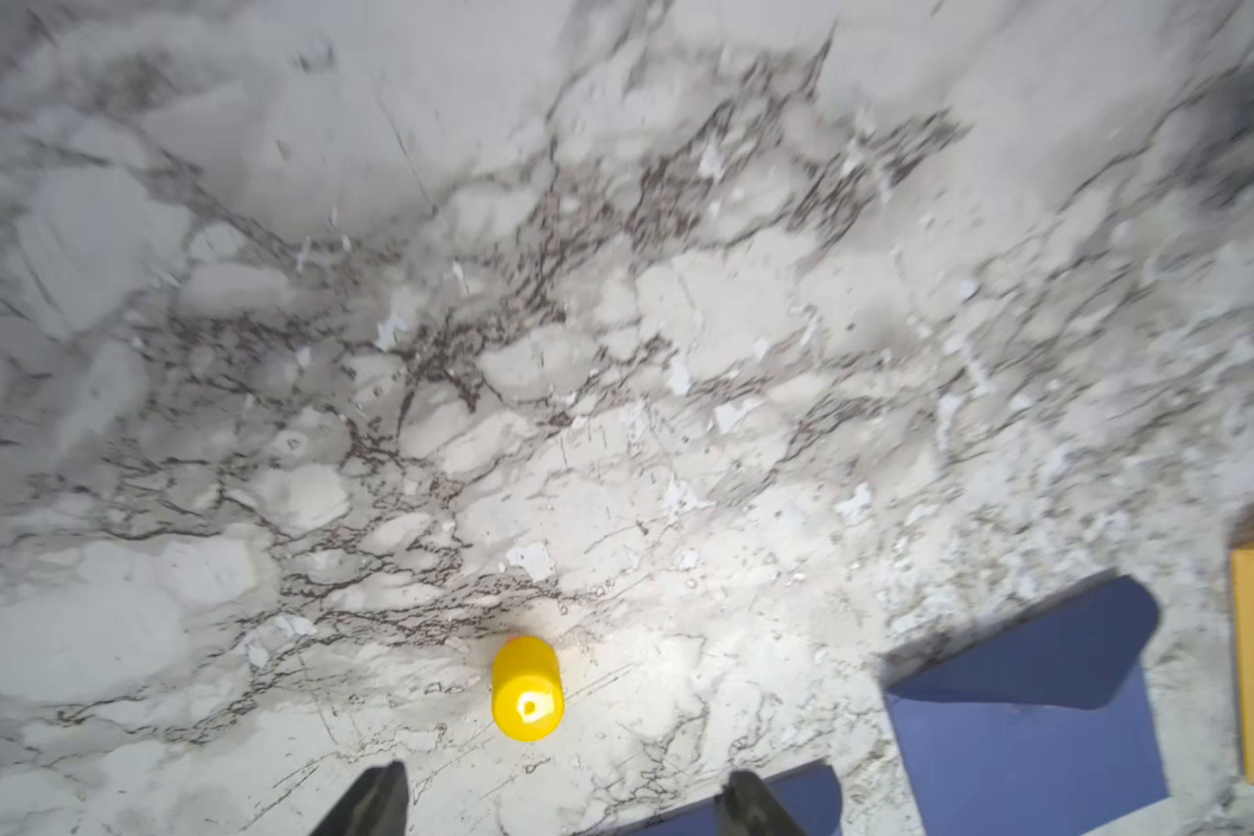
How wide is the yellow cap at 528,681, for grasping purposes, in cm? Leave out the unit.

2.3

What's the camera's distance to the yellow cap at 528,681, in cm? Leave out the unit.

17.9

